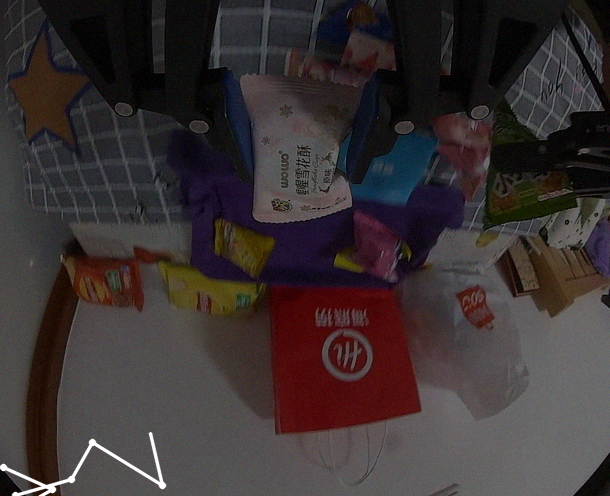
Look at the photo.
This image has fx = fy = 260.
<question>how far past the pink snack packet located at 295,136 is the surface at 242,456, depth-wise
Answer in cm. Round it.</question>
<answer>24 cm.</answer>
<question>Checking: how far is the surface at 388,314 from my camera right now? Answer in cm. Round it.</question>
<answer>I'd say 44 cm.</answer>
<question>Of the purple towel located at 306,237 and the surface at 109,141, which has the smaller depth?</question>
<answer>That's the surface at 109,141.</answer>
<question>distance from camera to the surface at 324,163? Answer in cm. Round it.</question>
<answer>It's 10 cm away.</answer>
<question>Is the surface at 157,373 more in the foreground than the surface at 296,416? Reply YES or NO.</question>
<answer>NO.</answer>
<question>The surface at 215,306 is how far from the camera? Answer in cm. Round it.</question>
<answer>It's 44 cm away.</answer>
